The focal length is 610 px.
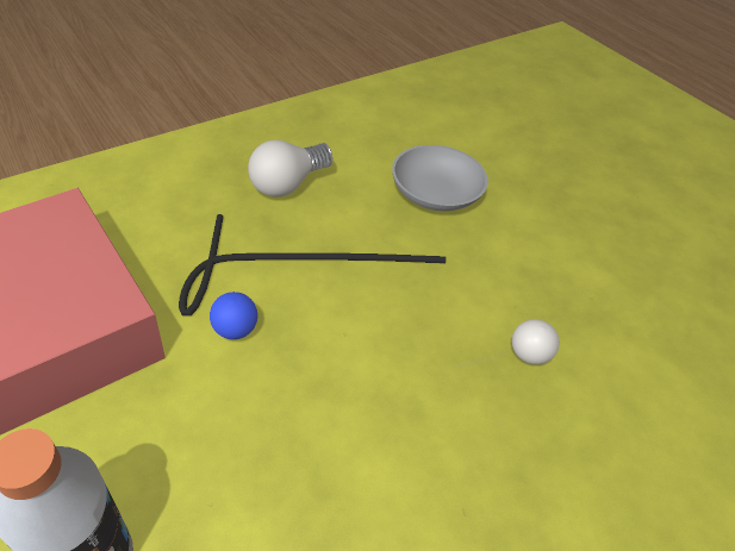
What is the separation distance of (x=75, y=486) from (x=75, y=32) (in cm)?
215.1

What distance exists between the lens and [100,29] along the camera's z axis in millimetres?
2059

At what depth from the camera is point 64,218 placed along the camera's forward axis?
19.50 inches

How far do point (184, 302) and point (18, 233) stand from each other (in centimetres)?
14.5

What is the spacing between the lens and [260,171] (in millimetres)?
594

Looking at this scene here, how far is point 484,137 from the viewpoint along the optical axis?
74.6cm

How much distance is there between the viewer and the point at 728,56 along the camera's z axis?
237.2cm

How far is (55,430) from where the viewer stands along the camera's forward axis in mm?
433

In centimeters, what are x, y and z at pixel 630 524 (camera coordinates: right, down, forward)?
(18.4, 17.5, 44.4)

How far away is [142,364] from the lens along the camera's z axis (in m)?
0.47

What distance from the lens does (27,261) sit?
0.46 metres

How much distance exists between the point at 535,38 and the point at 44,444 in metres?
0.88

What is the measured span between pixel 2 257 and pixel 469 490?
1.308 ft

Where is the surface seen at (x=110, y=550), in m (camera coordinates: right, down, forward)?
(-0.148, 0.159, 0.339)

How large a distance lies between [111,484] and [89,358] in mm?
91

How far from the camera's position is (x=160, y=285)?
0.54 m

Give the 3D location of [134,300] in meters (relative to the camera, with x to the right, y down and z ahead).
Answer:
(-0.176, 0.019, 0.447)
